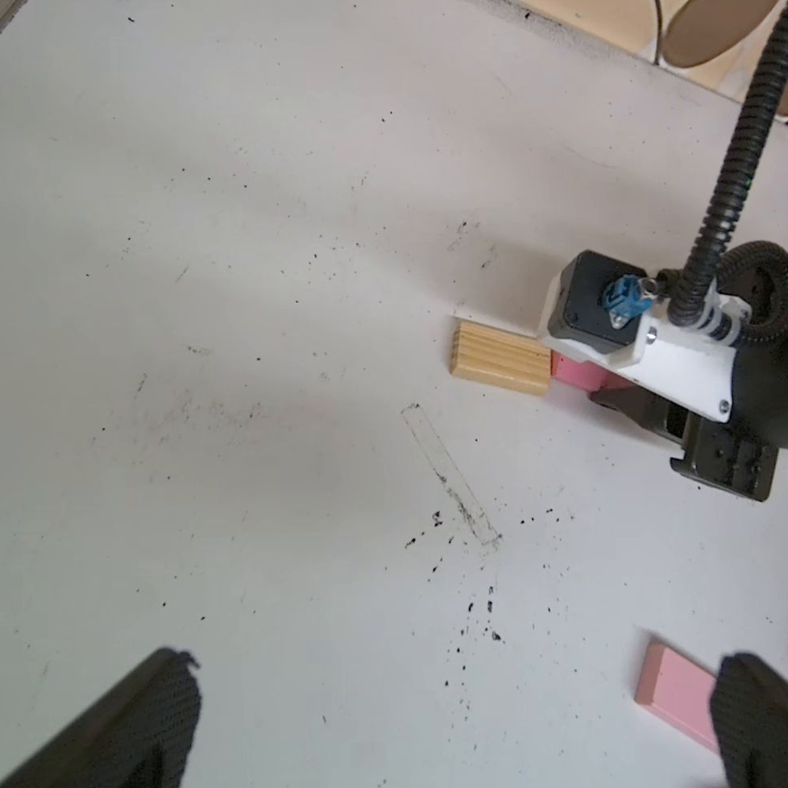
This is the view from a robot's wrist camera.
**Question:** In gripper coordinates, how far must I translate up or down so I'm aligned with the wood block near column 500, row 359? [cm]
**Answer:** down by 5.1 cm

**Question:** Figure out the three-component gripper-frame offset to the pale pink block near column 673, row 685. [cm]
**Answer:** right by 11.1 cm, down by 17.2 cm, forward by 11.8 cm

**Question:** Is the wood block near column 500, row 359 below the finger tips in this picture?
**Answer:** no

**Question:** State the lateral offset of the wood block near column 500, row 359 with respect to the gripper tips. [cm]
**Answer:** right by 2.6 cm

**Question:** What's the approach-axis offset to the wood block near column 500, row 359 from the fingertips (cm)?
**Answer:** roughly 22.9 cm

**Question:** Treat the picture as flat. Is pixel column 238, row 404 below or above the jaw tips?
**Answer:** above

